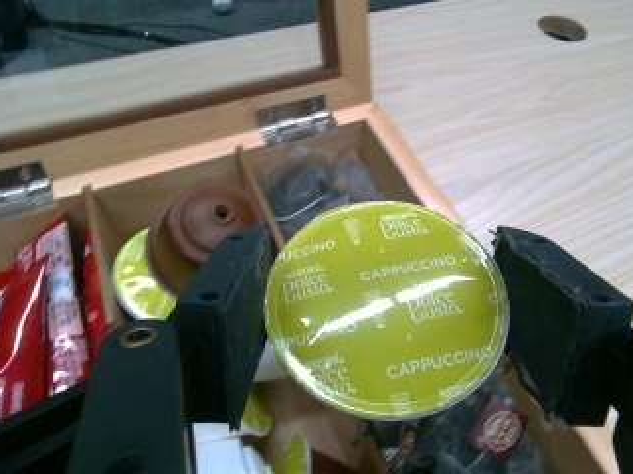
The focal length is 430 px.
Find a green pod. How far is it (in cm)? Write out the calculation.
Pixel: (386, 307)
Edge pixels: (264, 311), (509, 311)
Span in the image = 509 - 264 = 245 px
Real span: about 5.0 cm
Depth = focal length * real span / span in the image = 430 * 5.0 / 245 = 8.8 cm
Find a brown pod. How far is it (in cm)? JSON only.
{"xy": [202, 224], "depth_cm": 16.5}
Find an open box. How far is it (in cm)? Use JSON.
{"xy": [224, 127], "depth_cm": 21.4}
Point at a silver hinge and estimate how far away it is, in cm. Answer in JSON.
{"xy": [293, 119], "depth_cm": 22.5}
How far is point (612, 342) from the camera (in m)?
0.071
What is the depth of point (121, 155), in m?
0.201
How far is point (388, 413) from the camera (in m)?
0.078
